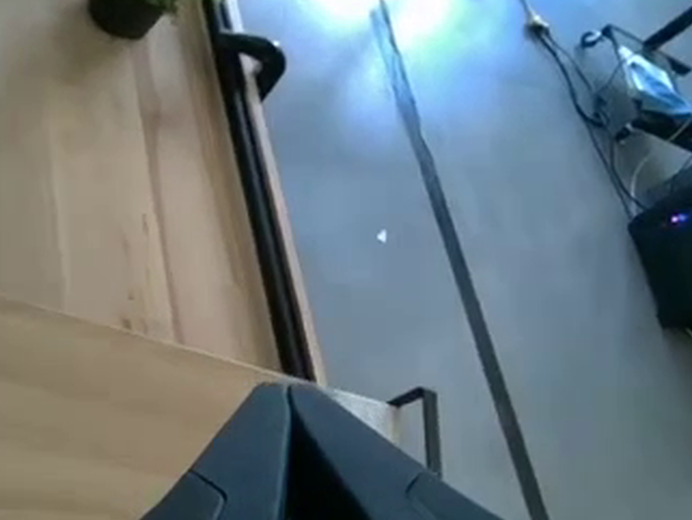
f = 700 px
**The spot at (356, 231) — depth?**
217.2 centimetres

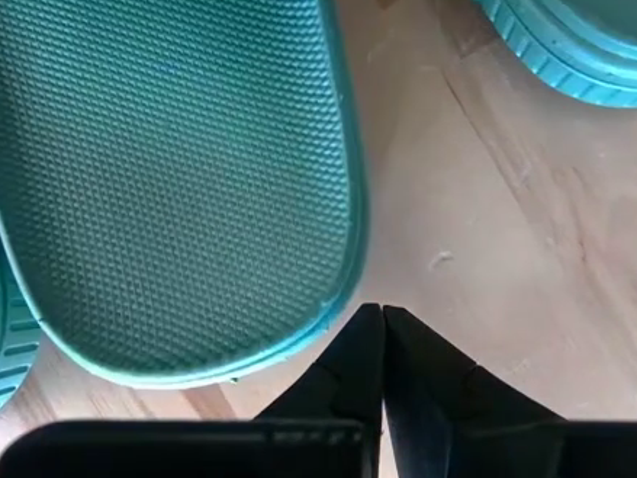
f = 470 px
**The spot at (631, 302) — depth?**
11.1 centimetres

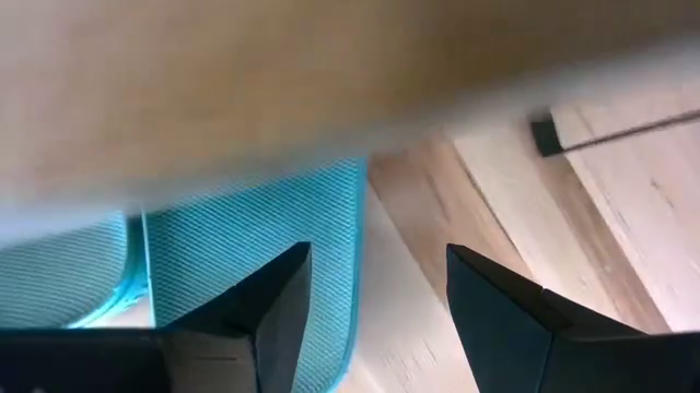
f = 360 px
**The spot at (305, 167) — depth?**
13.7 centimetres

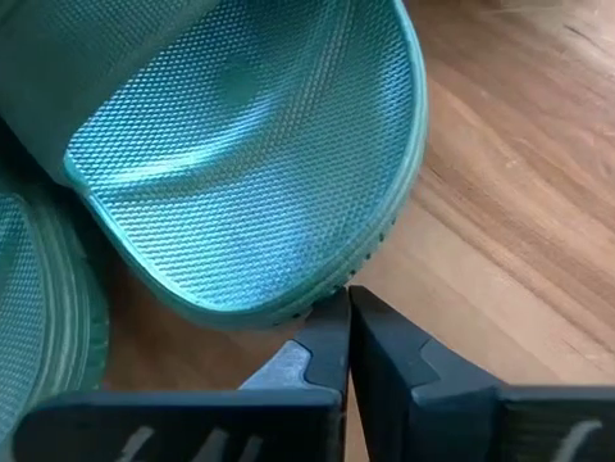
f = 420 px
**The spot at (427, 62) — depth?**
12.7 centimetres

